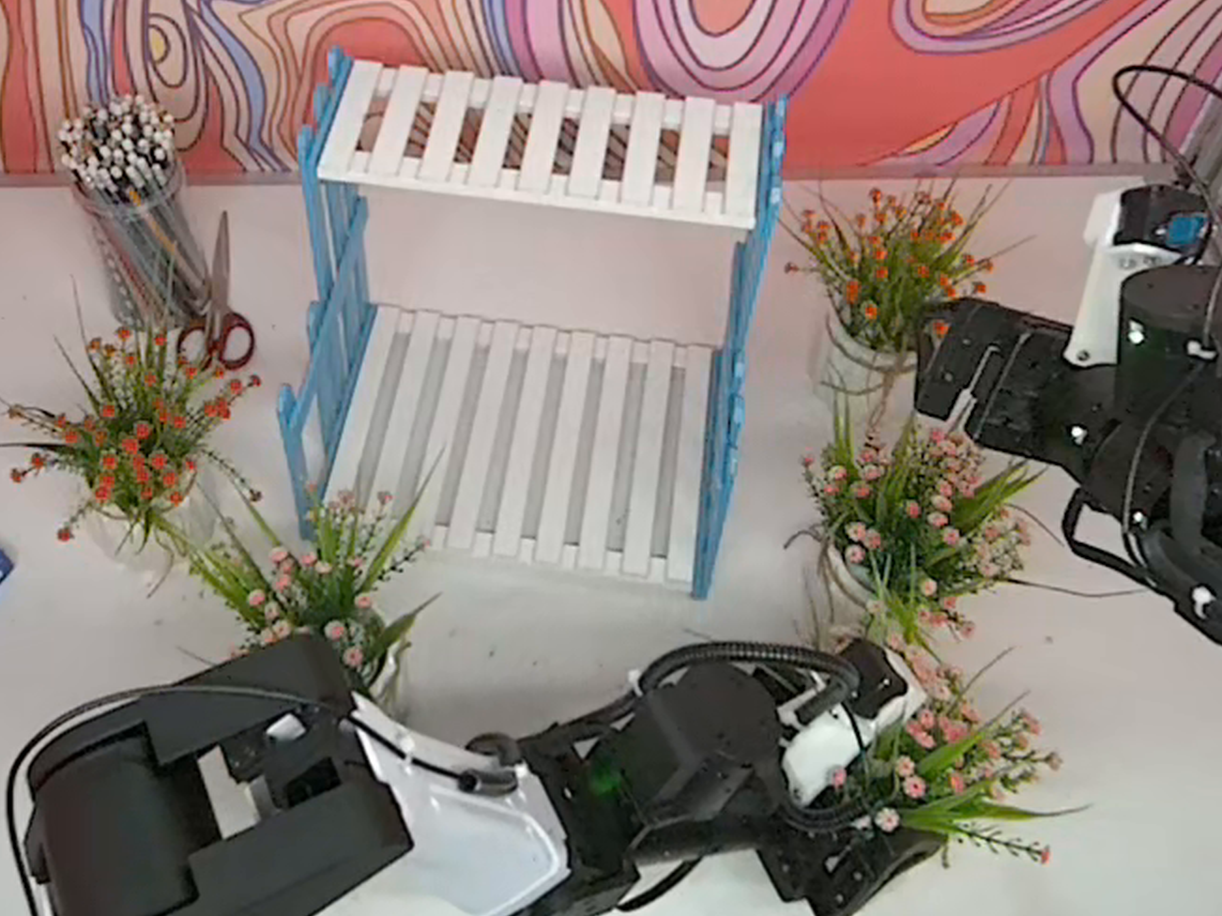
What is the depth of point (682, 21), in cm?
115.5
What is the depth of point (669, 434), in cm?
103.5
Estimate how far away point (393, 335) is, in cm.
109.9
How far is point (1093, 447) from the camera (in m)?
0.63
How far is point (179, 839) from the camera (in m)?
0.49
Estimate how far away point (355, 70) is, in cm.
90.9
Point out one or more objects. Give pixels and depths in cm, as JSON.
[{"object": "red handled scissors", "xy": [224, 338], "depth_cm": 111.1}, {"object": "pencil cup holder", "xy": [117, 152], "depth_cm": 98.6}]
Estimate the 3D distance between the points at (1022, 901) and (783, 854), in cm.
19.7
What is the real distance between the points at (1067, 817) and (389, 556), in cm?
40.9
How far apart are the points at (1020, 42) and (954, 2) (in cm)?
8.0
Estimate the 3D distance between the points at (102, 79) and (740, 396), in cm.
61.2
